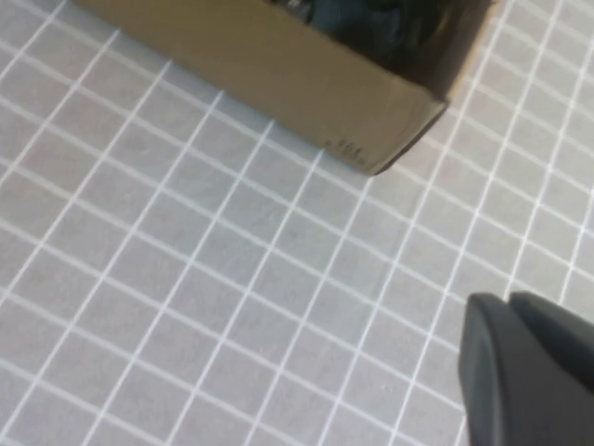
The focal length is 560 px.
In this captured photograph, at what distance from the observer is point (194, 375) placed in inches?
15.45

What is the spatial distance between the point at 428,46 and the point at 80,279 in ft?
1.109

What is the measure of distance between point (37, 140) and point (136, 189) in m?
0.079

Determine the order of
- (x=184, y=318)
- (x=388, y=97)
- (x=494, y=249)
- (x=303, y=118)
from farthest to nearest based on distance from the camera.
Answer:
(x=494, y=249) → (x=303, y=118) → (x=184, y=318) → (x=388, y=97)

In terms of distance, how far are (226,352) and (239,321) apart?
0.024 meters

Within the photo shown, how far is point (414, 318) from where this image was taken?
1.449 feet

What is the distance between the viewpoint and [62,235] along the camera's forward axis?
0.401 m

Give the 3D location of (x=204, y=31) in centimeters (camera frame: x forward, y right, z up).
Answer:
(39.8, -6.0, 14.0)

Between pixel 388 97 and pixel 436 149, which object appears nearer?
pixel 388 97

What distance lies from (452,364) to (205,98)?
29.0 cm

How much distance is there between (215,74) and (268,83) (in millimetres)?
52

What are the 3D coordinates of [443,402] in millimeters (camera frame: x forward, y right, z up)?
(427, 117, -132)

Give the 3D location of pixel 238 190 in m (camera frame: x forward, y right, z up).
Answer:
(0.441, -0.040, 0.031)

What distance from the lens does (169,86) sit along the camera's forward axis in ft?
1.487

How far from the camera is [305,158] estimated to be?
0.462 metres

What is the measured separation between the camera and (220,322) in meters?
0.407

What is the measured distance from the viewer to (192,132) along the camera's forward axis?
447 millimetres

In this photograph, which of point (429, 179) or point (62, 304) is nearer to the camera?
point (62, 304)

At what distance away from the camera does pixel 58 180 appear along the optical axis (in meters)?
0.411

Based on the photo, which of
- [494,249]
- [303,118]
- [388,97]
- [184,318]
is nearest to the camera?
[388,97]

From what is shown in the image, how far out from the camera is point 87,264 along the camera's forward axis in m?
0.398

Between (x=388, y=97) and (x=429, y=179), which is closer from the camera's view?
(x=388, y=97)

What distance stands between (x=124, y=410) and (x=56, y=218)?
5.63 inches
